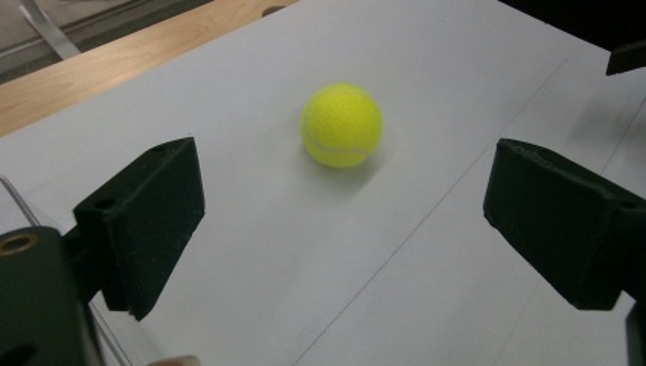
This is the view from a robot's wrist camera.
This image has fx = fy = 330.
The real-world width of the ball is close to 6.2 cm.
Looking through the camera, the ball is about 24.2 cm away.
